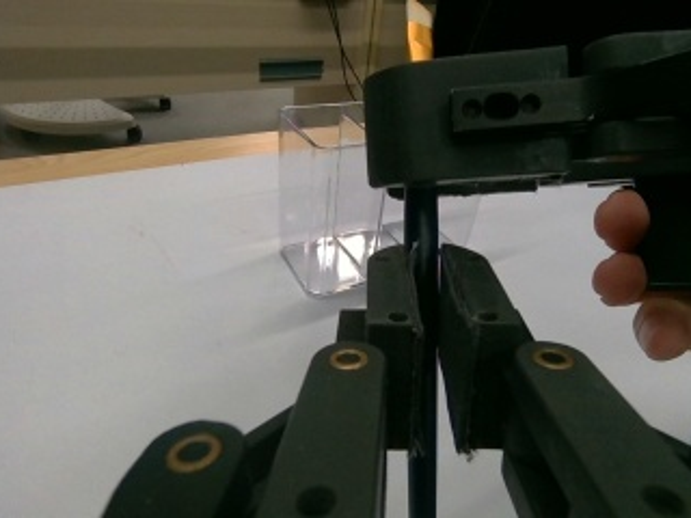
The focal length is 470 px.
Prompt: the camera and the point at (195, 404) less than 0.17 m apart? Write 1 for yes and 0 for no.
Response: 0

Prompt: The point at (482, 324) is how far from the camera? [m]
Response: 0.073 m

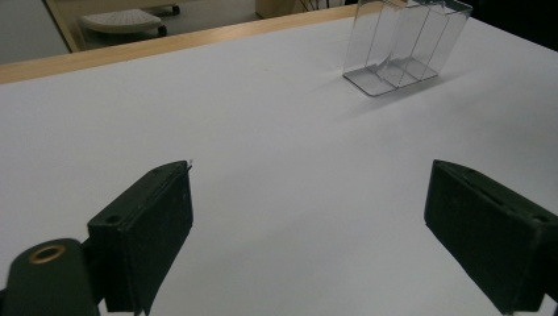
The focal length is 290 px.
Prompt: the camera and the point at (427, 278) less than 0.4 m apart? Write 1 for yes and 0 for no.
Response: 1

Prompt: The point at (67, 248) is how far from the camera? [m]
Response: 0.061 m

